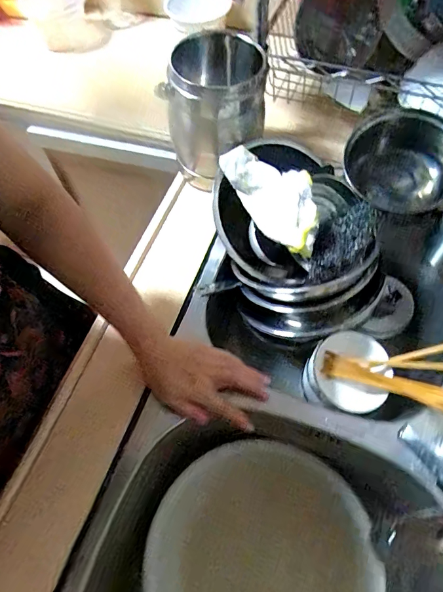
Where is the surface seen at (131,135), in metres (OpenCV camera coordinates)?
(-0.175, -0.310, 0.767)

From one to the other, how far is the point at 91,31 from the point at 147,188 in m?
0.355

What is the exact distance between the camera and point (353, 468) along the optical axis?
52.7 centimetres

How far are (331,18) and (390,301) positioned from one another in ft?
1.581

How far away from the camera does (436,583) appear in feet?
1.503

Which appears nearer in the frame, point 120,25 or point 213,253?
point 213,253

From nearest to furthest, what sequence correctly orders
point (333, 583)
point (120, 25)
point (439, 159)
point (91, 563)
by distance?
point (91, 563) < point (333, 583) < point (439, 159) < point (120, 25)

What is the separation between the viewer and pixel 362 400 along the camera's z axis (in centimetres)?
58.8

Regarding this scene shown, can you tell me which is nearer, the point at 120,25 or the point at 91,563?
the point at 91,563

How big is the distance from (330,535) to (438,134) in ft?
1.879

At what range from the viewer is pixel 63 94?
3.311ft

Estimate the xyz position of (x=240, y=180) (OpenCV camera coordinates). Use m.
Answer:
(0.025, -0.156, 0.534)

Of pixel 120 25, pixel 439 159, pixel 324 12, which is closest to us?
pixel 439 159

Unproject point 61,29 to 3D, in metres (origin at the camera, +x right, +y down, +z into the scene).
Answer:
(-0.346, -0.575, 0.857)

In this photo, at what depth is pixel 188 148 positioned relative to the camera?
590 millimetres

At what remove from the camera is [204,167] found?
0.596 meters

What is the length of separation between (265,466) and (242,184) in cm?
39.4

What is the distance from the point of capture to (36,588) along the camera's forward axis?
1.342 ft

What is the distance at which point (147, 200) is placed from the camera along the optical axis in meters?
0.923

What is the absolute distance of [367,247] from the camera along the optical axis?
1.774 ft

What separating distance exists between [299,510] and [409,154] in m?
0.545

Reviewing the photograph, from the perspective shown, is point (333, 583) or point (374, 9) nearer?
point (333, 583)

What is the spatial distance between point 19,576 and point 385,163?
0.729 metres
